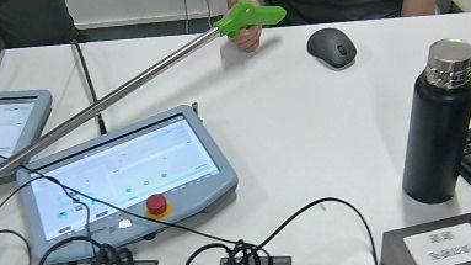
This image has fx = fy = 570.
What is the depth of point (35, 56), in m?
1.165
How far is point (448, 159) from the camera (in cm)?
70.8
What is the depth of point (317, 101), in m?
0.967
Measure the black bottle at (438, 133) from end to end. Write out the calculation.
Physical span ≈ 21.3 cm
Edge pixels: (429, 203), (452, 39)
Apparent span = sqrt((452 - 429)^2 + (203 - 39)^2) = 166 px
